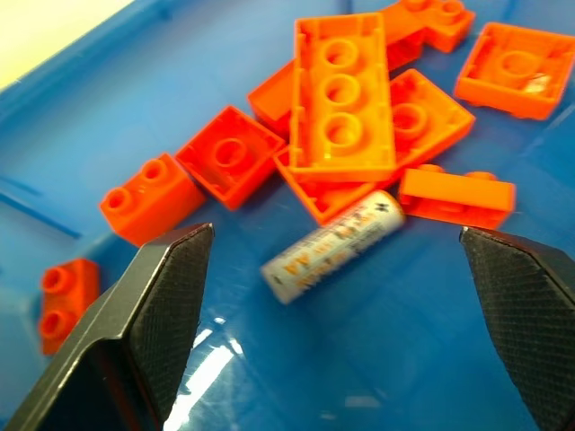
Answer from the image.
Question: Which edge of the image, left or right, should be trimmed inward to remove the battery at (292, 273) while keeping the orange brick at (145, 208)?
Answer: Right

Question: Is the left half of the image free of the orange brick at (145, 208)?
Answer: No

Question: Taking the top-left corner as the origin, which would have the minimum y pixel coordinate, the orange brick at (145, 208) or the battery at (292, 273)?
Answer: The orange brick

